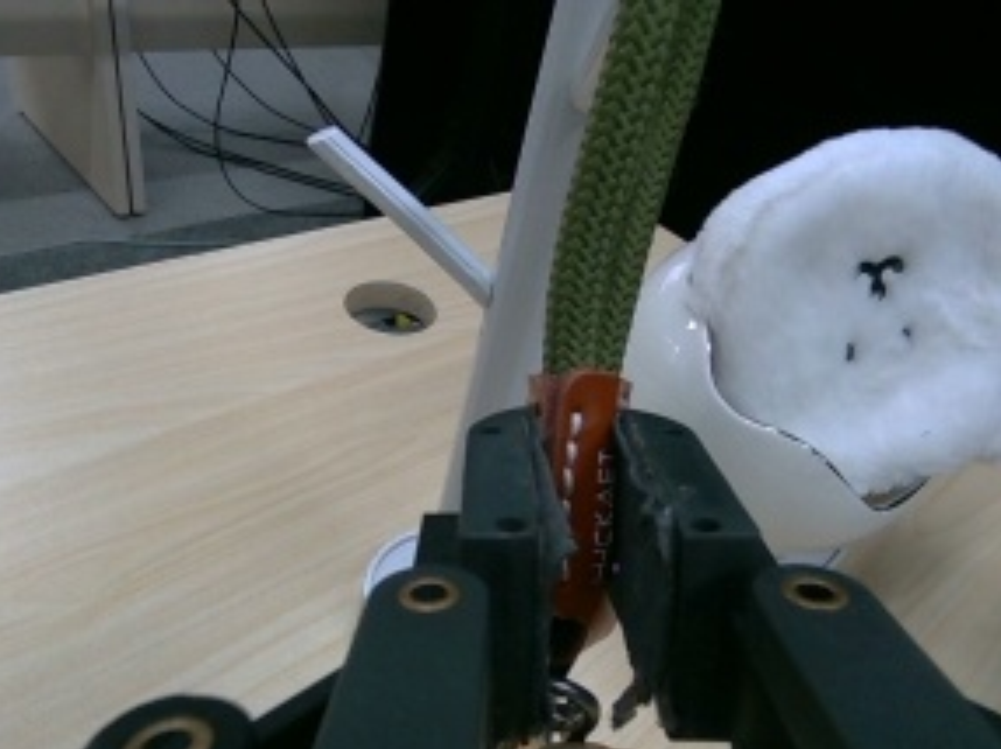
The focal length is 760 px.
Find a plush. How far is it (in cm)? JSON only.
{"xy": [873, 271], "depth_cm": 26.1}
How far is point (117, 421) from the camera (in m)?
0.299
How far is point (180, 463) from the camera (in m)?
0.290
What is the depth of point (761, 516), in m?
0.258
